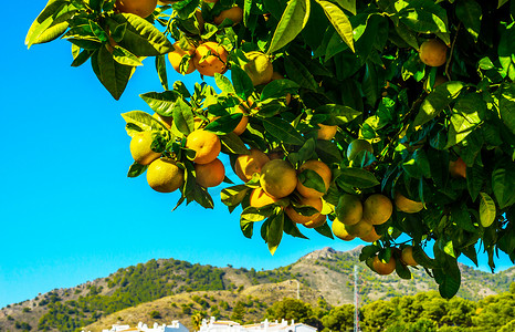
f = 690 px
- Need depth of the orange near (318, 170) from the camera. In feet, please. A rough figure will do. Answer in JSON.
- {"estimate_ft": 4}
- Depth estimate for point (274, 168), please. In feet, please. A rough figure will do. Answer in JSON.
- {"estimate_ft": 4}
- What distance is the yellow orange near (279, 178) from the camera at? In feet, please. A rough figure will do. Answer in JSON.
- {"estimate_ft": 4}
- Need the farther of the green leaf near (140, 35) and point (193, 154) from the camera. Answer in JSON.
- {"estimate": "point (193, 154)"}
- What's the as-the-crow-flies distance from the green leaf near (140, 35) to the citrus fruit near (165, 176)? In feet, please. A rough figure will do. Answer in JSON.
- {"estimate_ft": 1}
